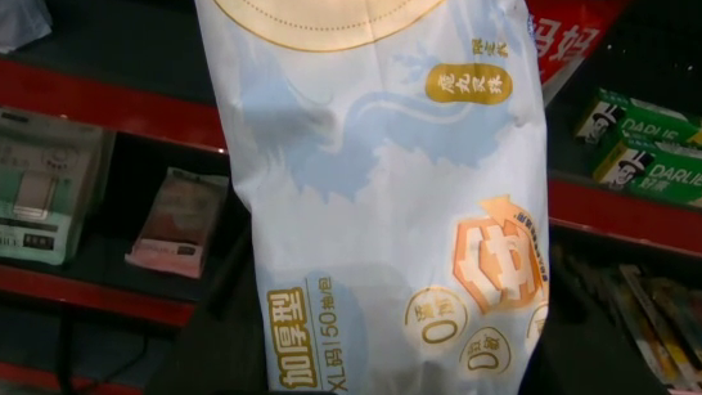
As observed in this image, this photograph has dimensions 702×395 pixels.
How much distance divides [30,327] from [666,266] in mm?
1349

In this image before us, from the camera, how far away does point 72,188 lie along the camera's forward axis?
2.285 feet

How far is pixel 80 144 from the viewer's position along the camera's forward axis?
0.711 meters

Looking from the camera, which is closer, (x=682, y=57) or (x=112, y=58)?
(x=112, y=58)

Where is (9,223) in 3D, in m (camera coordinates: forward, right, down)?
(0.671, -0.551, 0.042)

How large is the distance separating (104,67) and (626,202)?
0.488 metres

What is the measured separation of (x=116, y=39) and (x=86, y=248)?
0.452 metres

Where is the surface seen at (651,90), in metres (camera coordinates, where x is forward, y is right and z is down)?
(0.565, 0.395, -0.140)

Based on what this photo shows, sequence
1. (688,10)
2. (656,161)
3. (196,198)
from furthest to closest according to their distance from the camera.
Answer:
(196,198), (688,10), (656,161)

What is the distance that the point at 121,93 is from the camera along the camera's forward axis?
0.356 metres

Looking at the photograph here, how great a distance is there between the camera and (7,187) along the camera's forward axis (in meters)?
0.679

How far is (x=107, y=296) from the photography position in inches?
27.92

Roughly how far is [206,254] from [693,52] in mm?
796

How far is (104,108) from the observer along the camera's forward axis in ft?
1.184

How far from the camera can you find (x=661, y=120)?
0.394 m

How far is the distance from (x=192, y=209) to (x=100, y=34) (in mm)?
401

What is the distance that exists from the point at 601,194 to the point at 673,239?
83mm

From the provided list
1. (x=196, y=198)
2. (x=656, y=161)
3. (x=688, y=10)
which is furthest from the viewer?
(x=196, y=198)

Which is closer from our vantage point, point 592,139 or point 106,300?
point 592,139

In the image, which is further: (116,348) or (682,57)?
(116,348)

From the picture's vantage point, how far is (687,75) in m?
0.596

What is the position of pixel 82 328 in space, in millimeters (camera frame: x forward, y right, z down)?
(983, -636, 312)

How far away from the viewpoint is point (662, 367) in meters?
0.735
